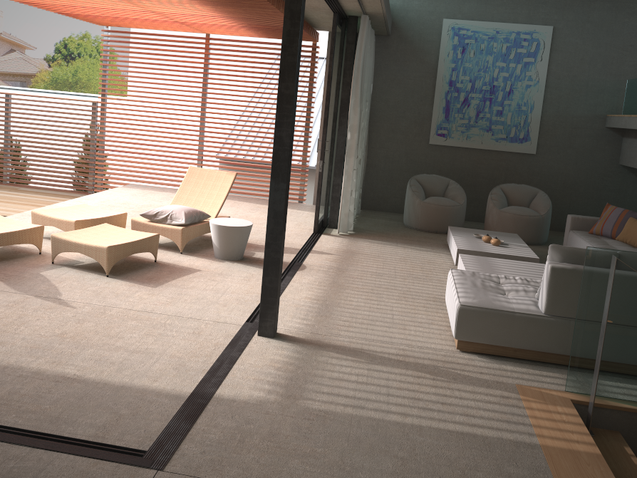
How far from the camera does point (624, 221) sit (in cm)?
778

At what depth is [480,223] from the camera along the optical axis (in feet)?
34.7

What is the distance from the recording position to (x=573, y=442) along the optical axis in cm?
363

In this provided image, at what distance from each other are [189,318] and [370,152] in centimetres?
637

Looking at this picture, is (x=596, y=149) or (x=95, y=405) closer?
(x=95, y=405)

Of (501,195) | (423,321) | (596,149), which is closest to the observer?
(423,321)

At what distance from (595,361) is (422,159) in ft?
22.0

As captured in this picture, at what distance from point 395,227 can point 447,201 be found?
2.85 feet

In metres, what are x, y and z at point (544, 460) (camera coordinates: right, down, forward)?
(1.17, 1.14, 3.40)

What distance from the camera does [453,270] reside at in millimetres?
5555

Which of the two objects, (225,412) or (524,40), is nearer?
(225,412)

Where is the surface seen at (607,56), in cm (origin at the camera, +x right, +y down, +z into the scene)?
(458, -289, 987)

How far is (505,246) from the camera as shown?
756 centimetres

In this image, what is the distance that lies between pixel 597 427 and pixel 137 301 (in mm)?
3508

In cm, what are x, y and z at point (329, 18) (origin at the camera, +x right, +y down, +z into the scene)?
(16, -314, 876)

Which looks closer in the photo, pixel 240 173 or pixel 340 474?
pixel 340 474

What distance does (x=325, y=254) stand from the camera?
24.2ft

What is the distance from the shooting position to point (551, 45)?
9.95 metres

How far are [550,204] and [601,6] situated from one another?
3.36 m

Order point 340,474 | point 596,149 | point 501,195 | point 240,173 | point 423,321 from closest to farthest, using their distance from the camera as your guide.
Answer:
point 340,474, point 423,321, point 501,195, point 596,149, point 240,173

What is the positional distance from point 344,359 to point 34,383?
197 cm

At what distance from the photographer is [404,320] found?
535 cm

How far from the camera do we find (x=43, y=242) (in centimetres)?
678
